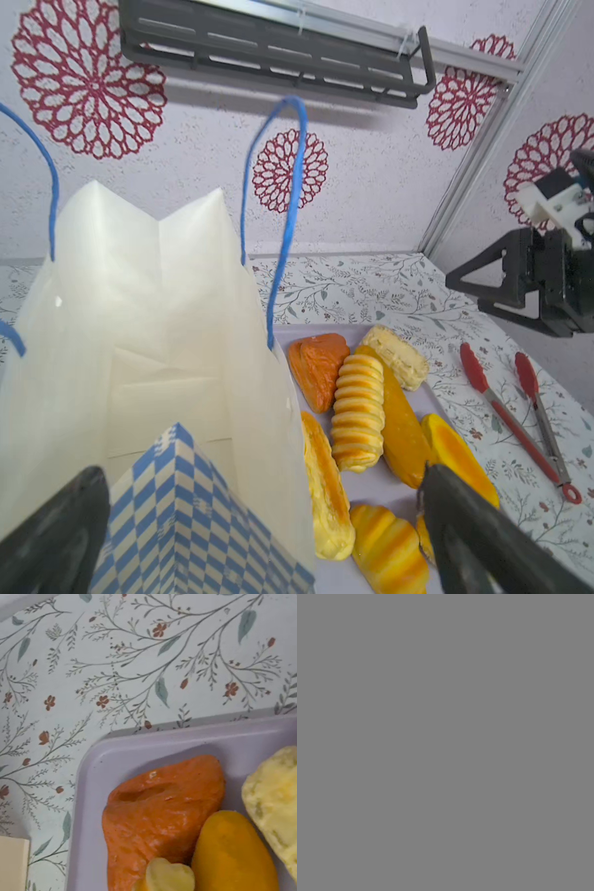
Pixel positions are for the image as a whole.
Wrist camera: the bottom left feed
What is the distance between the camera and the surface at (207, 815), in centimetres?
28.6 centimetres
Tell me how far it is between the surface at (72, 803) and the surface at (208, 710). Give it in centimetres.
16.2 centimetres
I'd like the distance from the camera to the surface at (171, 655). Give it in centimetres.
38.8 centimetres
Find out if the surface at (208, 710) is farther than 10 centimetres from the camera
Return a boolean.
true
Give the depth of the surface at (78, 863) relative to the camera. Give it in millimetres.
357 millimetres
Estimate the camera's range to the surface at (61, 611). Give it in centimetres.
48.6 centimetres
